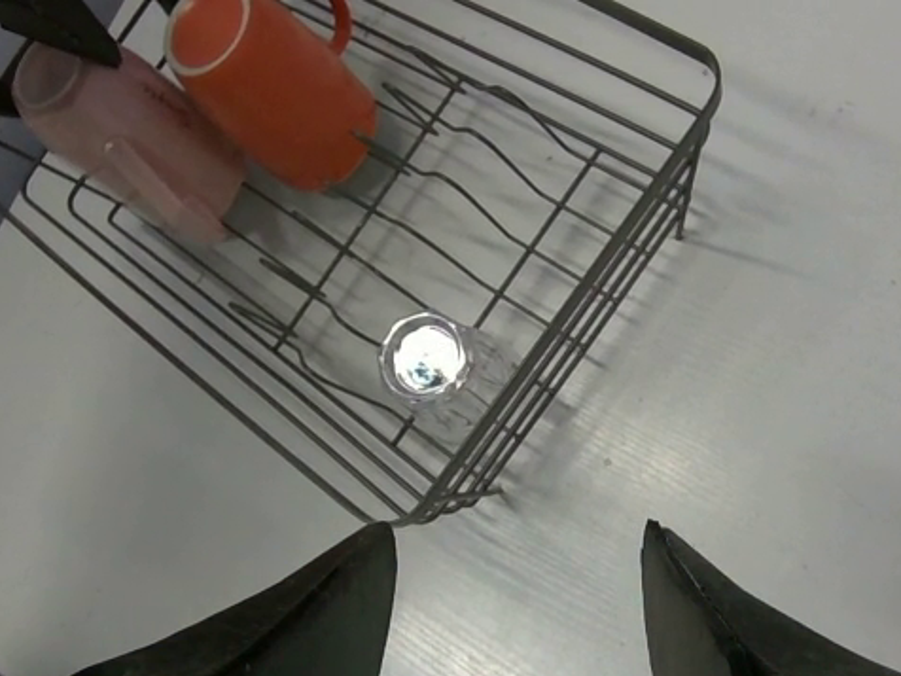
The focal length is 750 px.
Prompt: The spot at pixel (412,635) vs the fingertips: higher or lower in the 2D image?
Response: lower

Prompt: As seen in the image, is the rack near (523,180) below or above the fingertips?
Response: above

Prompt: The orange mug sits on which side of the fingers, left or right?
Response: left

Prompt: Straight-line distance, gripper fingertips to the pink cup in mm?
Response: 408 mm

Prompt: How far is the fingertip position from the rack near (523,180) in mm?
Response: 359 mm

